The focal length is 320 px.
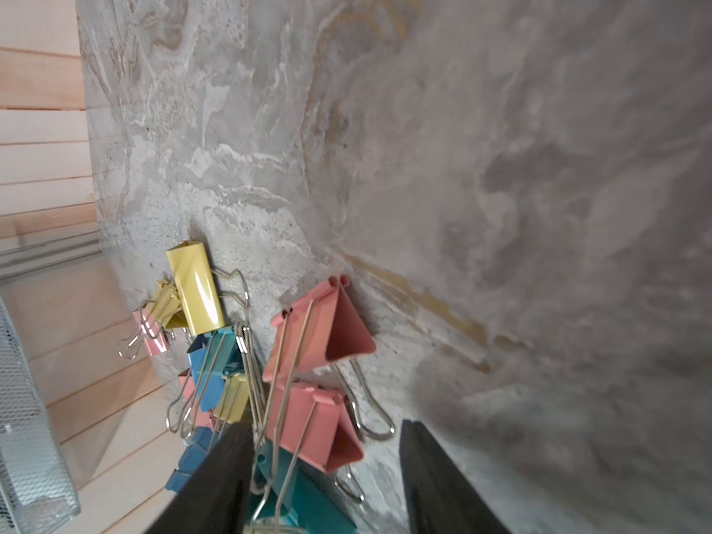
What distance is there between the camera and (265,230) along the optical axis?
135 mm

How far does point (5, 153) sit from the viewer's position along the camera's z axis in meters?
0.34

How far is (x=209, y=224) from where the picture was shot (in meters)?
0.17

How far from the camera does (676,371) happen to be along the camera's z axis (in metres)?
0.06

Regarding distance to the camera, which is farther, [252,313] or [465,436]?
[252,313]

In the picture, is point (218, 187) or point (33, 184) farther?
point (33, 184)

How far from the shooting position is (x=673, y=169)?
0.05 meters

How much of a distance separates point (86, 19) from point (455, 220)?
296 mm

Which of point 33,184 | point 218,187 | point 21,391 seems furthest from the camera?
point 33,184

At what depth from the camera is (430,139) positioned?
7.4 centimetres

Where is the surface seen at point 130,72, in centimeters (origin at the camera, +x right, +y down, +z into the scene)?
(-14.1, -11.3, 18.2)

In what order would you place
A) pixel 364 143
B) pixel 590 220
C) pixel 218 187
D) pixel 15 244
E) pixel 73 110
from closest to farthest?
pixel 590 220, pixel 364 143, pixel 218 187, pixel 73 110, pixel 15 244

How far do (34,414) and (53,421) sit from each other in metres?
0.10

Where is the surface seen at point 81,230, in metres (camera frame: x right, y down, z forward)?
(-0.483, -0.060, 0.511)

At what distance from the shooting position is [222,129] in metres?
0.13

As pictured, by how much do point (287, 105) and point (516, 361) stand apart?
9.5 centimetres

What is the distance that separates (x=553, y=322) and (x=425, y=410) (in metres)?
0.05

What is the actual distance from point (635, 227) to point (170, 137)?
201mm

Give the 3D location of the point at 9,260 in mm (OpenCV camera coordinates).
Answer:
(-540, -9, 443)

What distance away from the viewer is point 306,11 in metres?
0.09

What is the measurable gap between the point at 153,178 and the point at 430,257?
215 millimetres

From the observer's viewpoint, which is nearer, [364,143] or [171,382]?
[364,143]

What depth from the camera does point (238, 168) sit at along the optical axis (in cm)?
13.3
